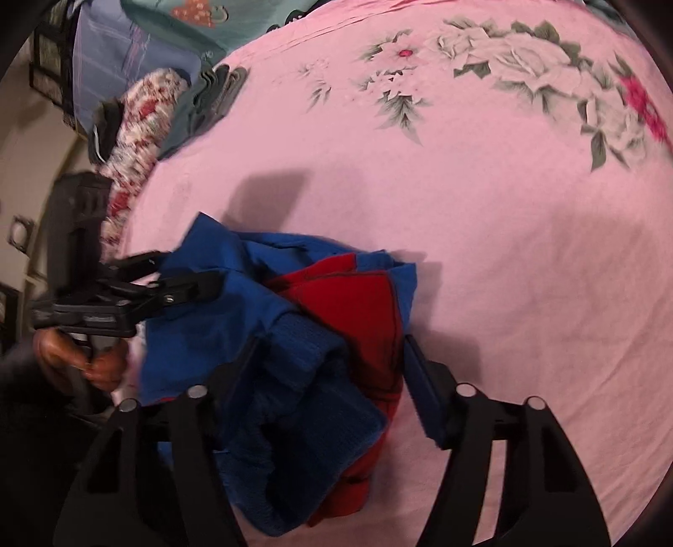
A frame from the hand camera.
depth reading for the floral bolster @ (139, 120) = 469 mm.
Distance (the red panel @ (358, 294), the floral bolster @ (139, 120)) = 780 mm.
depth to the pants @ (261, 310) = 123 mm.
